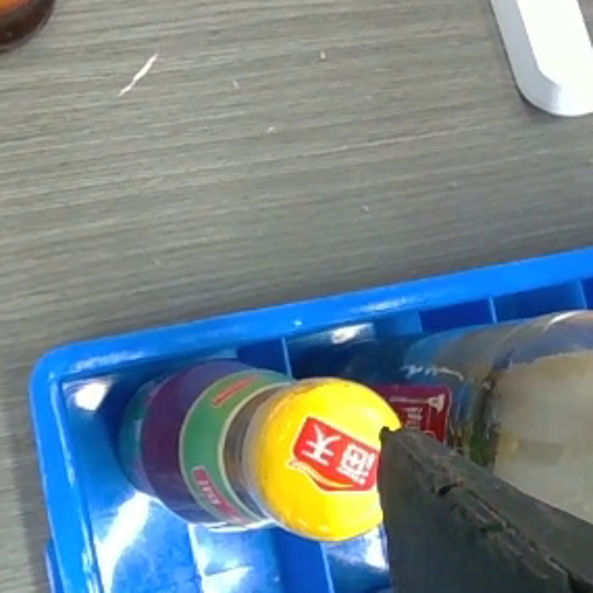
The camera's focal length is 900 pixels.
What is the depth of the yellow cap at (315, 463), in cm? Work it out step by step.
Real size ~ 3.2 cm
Edge pixels: (302, 534), (332, 379)
Size in pixels = sqrt((332 - 302)**2 + (534 - 379)**2) = 158 px
Depth = focal length * real size / size in pixels = 900 * 3.2 / 158 = 18.2 cm
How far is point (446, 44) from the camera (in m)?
0.409
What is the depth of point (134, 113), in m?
0.380
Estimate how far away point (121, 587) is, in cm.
36.1
